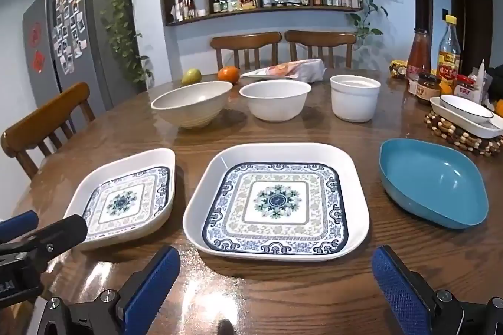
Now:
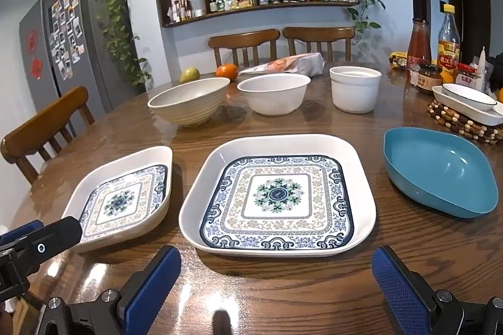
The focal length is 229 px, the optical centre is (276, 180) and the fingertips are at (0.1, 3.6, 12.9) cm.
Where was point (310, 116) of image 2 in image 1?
[309, 123]
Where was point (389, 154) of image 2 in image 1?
[385, 165]
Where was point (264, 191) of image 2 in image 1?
[264, 197]
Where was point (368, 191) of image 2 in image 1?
[363, 201]
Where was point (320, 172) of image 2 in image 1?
[318, 180]
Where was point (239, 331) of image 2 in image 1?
[239, 328]
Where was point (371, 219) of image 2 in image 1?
[365, 227]
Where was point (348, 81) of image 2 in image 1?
[347, 91]
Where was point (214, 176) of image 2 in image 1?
[216, 180]
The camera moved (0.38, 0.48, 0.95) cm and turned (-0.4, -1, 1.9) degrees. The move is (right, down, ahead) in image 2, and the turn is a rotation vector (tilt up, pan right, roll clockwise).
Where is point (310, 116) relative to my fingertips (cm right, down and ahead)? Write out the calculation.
In image 1: (309, 123)
Lens distortion: small
Corrected for the turn = (309, 123) rotated by (0.4, 1, -1.9) degrees = (311, 120)
Shift in y = 120 − 116 = 4 px, too small to triangulate
Depth ≈ 33.1 cm
Right of the camera ≈ 5.0 cm
Down from the camera ≈ -9.5 cm
Offset = (right, down, depth) − fingertips = (5.0, -9.5, 33.1) − (0.1, 3.6, 12.9) = (4.9, -13.1, 20.2) cm
Between the fingers? no
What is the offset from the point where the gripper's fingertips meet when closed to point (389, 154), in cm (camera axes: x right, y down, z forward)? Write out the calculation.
In image 1: (385, 165)
Lens distortion: too large to triangulate
Depth ≈ 21.4 cm
Right of the camera ≈ 11.6 cm
Down from the camera ≈ -2.7 cm
Offset = (right, down, depth) − fingertips = (11.6, -2.7, 21.4) − (0.1, 3.6, 12.9) = (11.5, -6.3, 8.5) cm
Between the fingers? no
